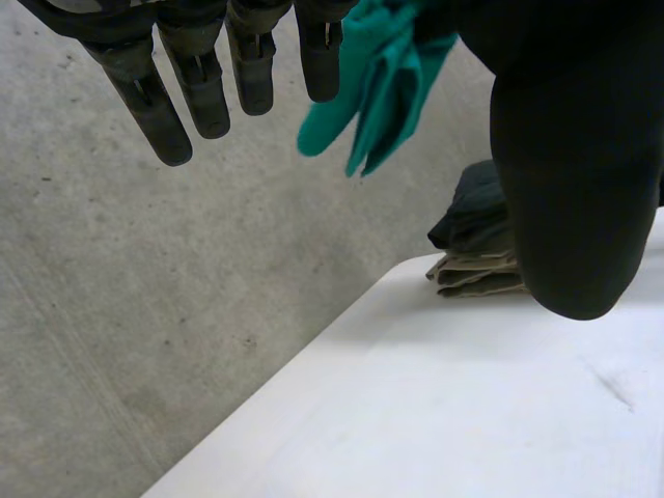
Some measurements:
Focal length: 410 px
Pixel (1,181) appears at a camera distance of 20 in.
In camera coordinates, pixel (60,310) has a depth of 20 in.
Of pixel (23,102) and pixel (285,52), the camera is farther from pixel (285,52).
Looking through the camera, pixel (26,426) is about 19 in away.
From pixel (23,102) to pixel (60,310) it is 11 in.
A string stretched from pixel (26,426) to pixel (121,395) would measure 4 in.
A straight line from pixel (285,52) to pixel (633,466) would be 34 in long.
